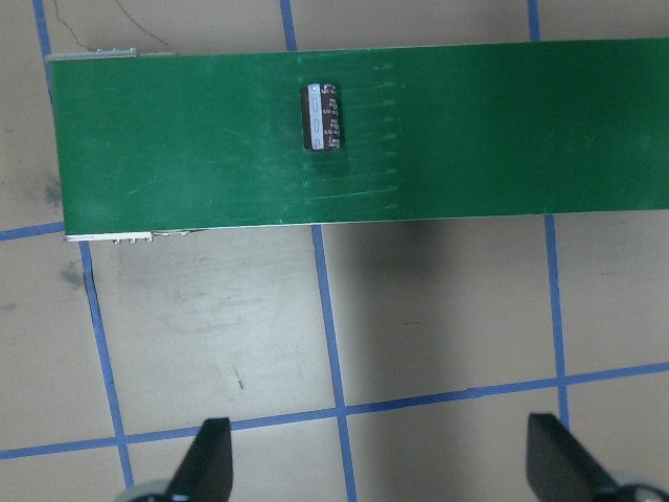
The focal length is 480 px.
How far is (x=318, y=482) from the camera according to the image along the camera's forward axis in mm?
537

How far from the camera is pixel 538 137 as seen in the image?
430mm

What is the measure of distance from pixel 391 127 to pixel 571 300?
27.3cm

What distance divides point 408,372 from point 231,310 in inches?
7.94

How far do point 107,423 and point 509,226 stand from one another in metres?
0.48

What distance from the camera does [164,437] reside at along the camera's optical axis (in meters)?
0.53

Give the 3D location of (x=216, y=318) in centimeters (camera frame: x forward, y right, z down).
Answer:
(51.5, -13.0, 7.3)

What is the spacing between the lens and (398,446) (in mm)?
533

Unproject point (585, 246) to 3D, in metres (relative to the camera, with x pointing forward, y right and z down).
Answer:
(0.509, 0.260, -0.004)

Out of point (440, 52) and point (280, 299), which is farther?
point (280, 299)

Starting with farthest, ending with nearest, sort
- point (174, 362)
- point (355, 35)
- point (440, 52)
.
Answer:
point (174, 362), point (355, 35), point (440, 52)

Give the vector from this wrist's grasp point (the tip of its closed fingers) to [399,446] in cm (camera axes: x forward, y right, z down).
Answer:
(37.3, 5.5, 15.8)

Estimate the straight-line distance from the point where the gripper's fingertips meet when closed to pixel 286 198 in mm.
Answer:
298

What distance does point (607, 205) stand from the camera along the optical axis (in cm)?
43.4

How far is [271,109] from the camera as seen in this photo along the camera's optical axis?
16.80 inches

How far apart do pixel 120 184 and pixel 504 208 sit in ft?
1.12

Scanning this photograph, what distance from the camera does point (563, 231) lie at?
0.51 m

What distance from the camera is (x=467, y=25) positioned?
48.4 cm

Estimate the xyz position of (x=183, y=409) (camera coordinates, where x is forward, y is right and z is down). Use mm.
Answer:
(526, -170, 174)

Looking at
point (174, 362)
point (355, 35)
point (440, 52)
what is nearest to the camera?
point (440, 52)

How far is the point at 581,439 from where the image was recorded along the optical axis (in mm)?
534

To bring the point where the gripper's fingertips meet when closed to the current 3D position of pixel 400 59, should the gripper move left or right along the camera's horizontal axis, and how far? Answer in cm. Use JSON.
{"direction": "right", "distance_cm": 4.2}

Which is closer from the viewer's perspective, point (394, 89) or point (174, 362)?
point (394, 89)

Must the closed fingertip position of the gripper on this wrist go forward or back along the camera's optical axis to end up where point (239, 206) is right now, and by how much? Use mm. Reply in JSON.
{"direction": "forward", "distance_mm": 273}

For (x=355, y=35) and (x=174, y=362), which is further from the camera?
(x=174, y=362)

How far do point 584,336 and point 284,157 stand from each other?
370mm

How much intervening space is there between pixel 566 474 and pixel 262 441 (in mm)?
461
